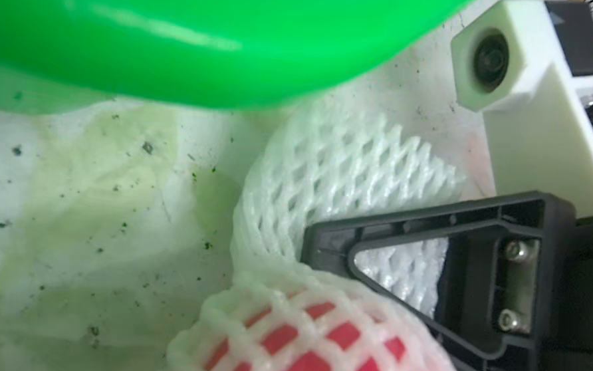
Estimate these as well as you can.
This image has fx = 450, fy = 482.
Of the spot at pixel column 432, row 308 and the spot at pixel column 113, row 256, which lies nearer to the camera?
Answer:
The spot at pixel column 113, row 256
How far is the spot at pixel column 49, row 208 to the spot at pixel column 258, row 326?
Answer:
~69 mm
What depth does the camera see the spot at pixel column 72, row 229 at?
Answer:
~121 mm
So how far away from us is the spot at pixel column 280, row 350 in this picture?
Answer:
~79 mm
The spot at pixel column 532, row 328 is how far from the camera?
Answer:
~130 mm
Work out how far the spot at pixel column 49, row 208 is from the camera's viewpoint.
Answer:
~119 mm
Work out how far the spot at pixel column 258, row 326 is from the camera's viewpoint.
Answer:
~85 mm
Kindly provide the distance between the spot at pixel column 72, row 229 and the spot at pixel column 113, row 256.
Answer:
~12 mm
